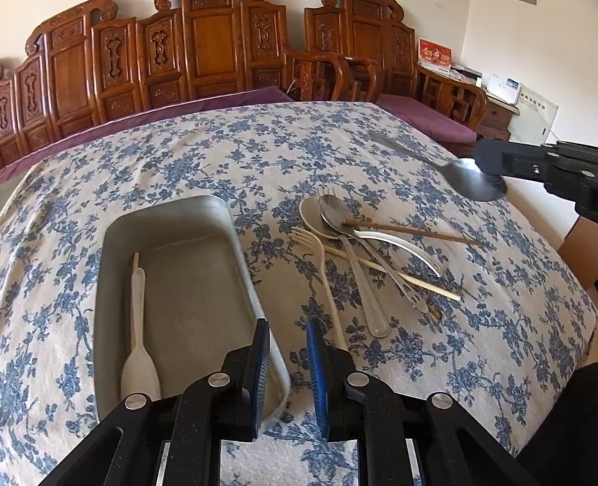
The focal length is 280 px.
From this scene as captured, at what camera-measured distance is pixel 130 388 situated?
148 mm

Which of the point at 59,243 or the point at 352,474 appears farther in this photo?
the point at 59,243

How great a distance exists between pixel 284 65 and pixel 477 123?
3.260ft

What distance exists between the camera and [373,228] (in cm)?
32.1

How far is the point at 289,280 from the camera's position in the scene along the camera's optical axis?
0.844 feet

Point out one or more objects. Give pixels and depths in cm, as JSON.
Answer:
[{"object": "grey tray", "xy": [110, 241], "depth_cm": 21.4}, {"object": "cream plastic fork", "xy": [320, 267], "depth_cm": 27.1}, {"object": "dark wooden chopstick", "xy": [414, 231], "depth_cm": 32.1}, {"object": "pale chopstick", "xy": [413, 280], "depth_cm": 25.8}, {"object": "white plastic spoon", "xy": [138, 326], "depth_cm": 19.2}, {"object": "blue floral cloth", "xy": [65, 312], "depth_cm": 20.1}]

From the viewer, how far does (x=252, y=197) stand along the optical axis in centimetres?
34.7

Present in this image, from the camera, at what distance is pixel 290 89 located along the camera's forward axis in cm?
109.2

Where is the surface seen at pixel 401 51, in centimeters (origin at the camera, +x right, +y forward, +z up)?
(61.0, 125.2, 113.4)

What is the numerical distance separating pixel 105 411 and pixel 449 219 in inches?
17.01

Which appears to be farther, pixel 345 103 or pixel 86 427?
pixel 345 103

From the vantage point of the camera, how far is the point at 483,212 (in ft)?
1.246

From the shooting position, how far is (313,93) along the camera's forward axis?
0.949 m

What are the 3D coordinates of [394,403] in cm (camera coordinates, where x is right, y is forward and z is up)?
(2.7, 6.5, -4.5)

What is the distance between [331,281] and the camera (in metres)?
0.260

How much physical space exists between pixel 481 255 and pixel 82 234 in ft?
1.733

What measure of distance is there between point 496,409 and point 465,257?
18.8 cm

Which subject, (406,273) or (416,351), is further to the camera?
(406,273)
